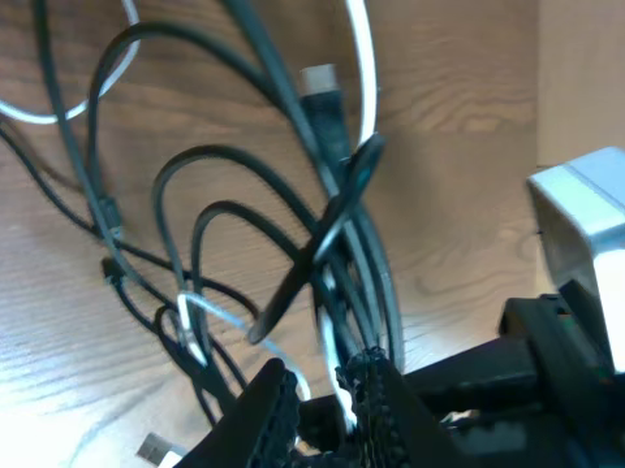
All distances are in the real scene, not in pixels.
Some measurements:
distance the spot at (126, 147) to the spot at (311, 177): 0.17 m
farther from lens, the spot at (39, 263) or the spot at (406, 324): the spot at (406, 324)
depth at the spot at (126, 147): 0.29 m
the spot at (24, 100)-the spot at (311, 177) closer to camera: the spot at (24, 100)
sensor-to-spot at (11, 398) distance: 0.26 m
